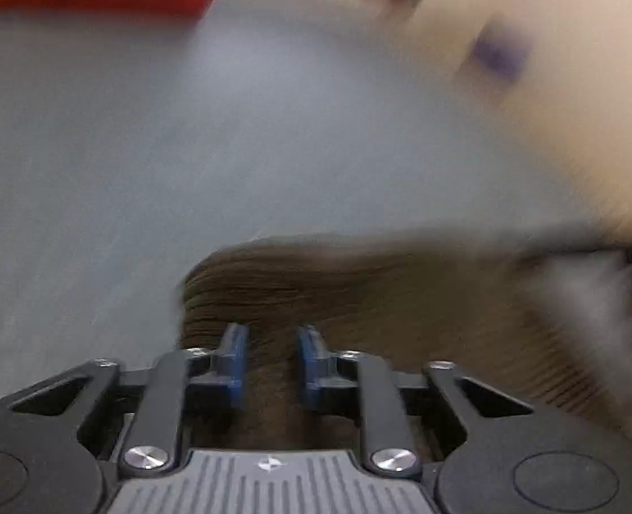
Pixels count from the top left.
In camera coordinates, the point at (x=537, y=9) has a depth of 1248mm.
The real-world distance between the point at (x=355, y=506) and the point at (x=25, y=379) is approximately 186mm.
The point at (x=552, y=171) sits 933mm from the camera.
Checking the point at (x=355, y=506) against the point at (x=474, y=160), the farther from the camera turns out to be the point at (x=474, y=160).
The depth of the point at (x=25, y=379) is 165mm.
A straight line from the point at (x=392, y=434) to the point at (x=474, y=160) would be 701mm long.
